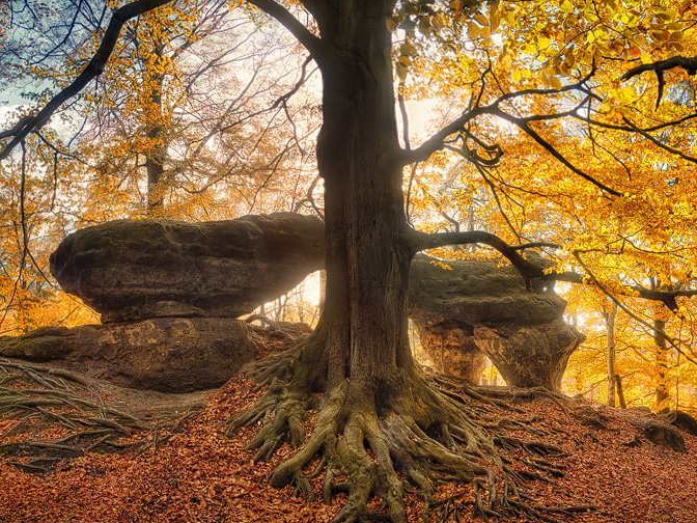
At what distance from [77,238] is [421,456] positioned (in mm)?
7491

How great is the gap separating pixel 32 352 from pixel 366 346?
572 centimetres

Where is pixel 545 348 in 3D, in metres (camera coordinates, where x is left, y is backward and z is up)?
(-4.02, -10.26, -1.77)

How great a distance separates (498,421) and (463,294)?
4.10 m

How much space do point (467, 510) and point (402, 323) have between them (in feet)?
7.99

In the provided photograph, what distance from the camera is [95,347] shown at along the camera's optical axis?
29.2ft

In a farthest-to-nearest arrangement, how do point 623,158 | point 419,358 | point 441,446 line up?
point 419,358, point 623,158, point 441,446

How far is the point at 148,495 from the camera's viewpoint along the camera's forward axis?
190 inches

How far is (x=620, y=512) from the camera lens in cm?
532

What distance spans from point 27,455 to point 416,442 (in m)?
4.09

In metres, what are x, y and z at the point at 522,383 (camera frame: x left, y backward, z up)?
(-3.55, -10.26, -2.49)

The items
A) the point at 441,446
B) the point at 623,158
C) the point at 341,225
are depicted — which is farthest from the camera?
the point at 623,158

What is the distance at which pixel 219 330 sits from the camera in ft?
31.1

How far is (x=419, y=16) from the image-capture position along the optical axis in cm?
304

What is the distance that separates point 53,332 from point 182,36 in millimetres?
5962

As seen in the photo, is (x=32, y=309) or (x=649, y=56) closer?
(x=649, y=56)

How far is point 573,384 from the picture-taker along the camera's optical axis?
1756 centimetres

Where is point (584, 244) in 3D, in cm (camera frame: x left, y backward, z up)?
(-324, -687, 23)

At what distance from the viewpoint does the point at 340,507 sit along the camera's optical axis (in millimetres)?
4776

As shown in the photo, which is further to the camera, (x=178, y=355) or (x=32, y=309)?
(x=32, y=309)

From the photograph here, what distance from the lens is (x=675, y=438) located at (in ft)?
28.8

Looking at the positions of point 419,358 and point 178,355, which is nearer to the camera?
point 178,355

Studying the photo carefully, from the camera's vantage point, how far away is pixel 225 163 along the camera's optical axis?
42.3 ft
